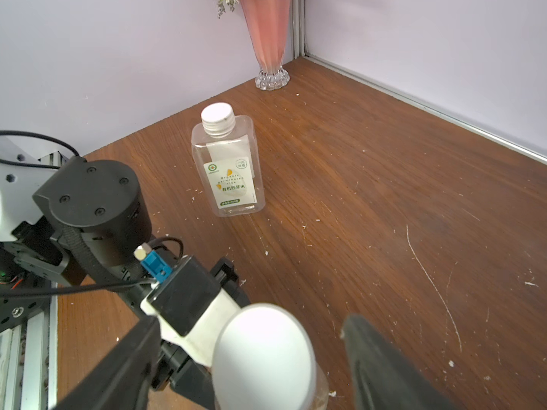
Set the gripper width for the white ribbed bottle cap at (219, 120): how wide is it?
The width across the white ribbed bottle cap at (219, 120) works out to 39 millimeters.
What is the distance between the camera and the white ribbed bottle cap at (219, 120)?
Along the camera's viewing axis, the white ribbed bottle cap at (219, 120) is 303 millimeters out.
